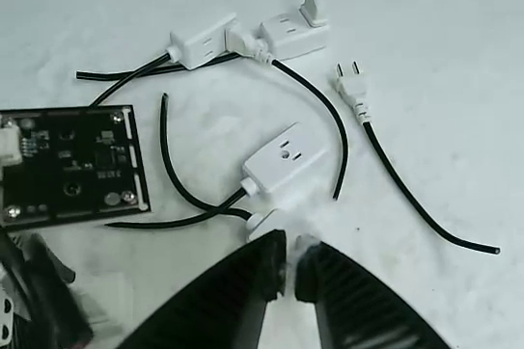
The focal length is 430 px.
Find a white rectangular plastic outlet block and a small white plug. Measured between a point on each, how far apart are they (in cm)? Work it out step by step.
White rectangular plastic outlet block: pixel (288, 34), depth ≈ 31.8 cm
Small white plug: pixel (350, 85), depth ≈ 30.9 cm
Offset in the image plane ≈ 6.0 cm
Depth offset = 31.8 − 30.9 = 0.9 cm
Distance = √(offset in the image plane² + depth offset²) = √(6.0² + 0.9²) = 6.1 cm
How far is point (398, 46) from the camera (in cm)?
34.8
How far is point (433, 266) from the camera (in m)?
0.261
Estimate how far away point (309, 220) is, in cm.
26.9
